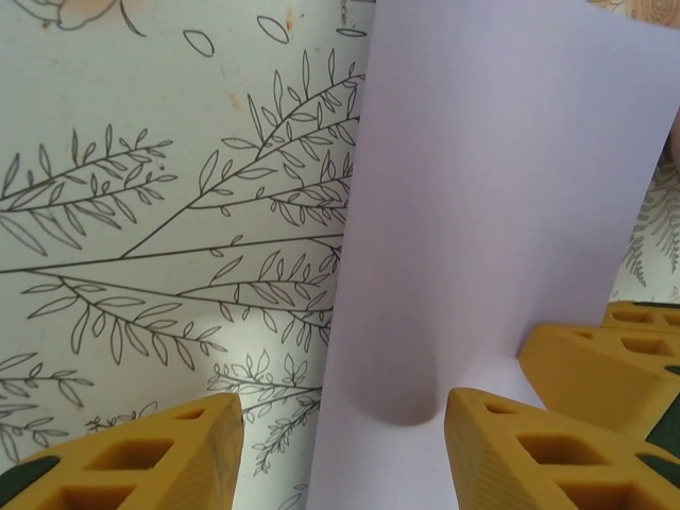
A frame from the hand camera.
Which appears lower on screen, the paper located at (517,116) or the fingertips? The fingertips are lower in the image.
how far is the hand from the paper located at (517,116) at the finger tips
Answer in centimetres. 8.2 cm, roughly.
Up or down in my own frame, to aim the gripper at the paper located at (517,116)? Move up.
